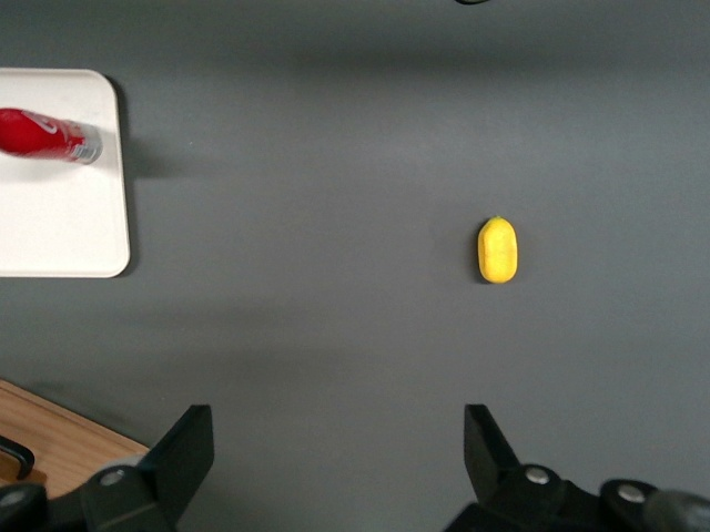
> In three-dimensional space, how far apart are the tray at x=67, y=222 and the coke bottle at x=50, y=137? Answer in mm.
142
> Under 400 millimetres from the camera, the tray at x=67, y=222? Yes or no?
no
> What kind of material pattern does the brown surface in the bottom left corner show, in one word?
Woodgrain
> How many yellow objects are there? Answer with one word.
One
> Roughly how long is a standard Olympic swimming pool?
50 metres
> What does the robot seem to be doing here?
Possibly reaching to pick something up
